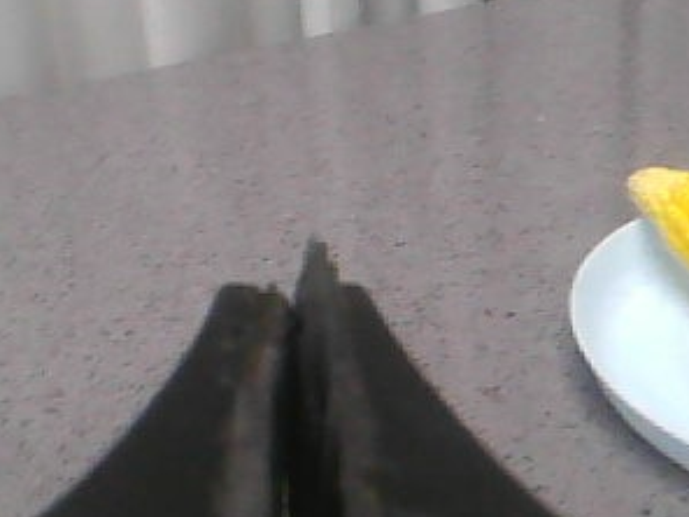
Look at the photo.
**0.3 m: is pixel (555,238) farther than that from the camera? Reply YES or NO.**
YES

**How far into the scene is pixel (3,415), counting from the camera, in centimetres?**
about 42.9 cm

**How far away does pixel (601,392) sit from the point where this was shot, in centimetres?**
about 41.3 cm

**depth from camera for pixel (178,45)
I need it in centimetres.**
about 74.4 cm

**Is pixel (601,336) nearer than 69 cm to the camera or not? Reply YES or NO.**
YES

